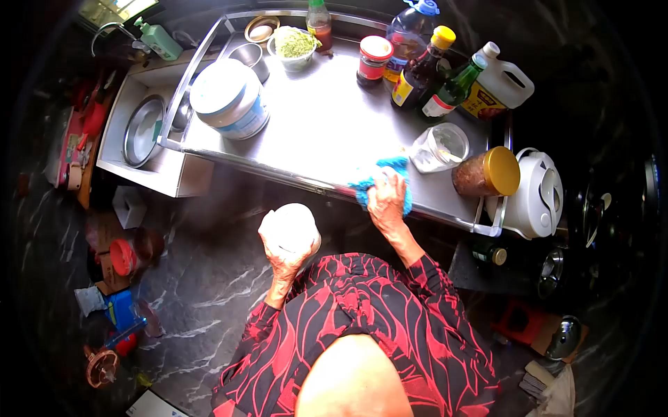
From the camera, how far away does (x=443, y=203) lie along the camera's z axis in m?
0.467

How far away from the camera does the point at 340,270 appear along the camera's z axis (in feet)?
1.460

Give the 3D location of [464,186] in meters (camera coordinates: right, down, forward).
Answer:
(0.294, -0.051, 0.414)

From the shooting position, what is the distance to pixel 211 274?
1380 mm

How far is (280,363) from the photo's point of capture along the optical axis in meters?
0.196

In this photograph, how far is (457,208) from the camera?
0.464 meters

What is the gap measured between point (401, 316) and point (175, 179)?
0.700 metres

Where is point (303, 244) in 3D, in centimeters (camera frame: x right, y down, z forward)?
(-5.3, 6.2, 37.0)

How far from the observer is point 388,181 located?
1.364ft

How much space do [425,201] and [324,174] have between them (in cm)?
24.3

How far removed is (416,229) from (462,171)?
0.855 metres

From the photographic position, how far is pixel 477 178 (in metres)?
0.359

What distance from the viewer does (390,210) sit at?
1.330 ft

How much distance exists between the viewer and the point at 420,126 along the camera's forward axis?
451mm

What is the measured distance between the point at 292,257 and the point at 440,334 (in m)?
0.276

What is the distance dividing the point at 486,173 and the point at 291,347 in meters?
0.424

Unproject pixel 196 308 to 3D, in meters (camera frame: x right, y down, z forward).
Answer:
(-1.135, 0.826, 1.370)

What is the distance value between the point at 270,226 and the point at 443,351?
34.0 centimetres
